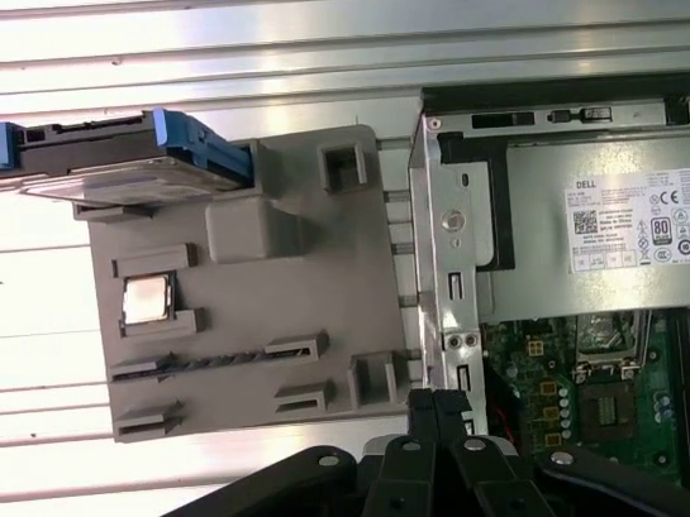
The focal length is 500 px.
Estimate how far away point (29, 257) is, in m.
0.372
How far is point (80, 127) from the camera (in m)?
0.222
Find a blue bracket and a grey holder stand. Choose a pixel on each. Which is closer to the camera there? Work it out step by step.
Blue bracket: pixel (179, 130), depth ≈ 22.0 cm
Grey holder stand: pixel (280, 330), depth ≈ 36.6 cm
Compare the depths: 22.0 < 36.6
Answer: blue bracket
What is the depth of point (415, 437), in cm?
11.9
